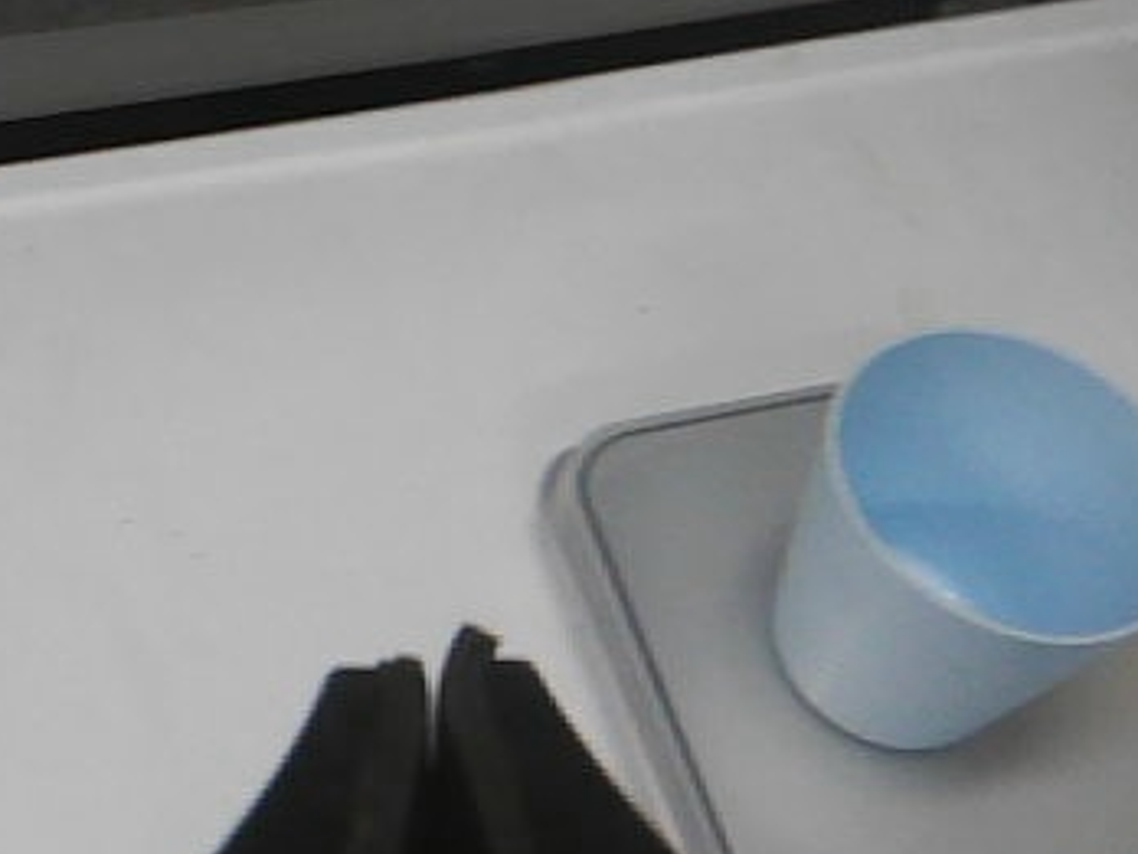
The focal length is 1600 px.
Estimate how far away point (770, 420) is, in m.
0.432
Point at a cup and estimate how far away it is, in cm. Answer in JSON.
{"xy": [995, 528], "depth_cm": 37.0}
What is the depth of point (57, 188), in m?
0.500
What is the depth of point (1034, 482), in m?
0.358
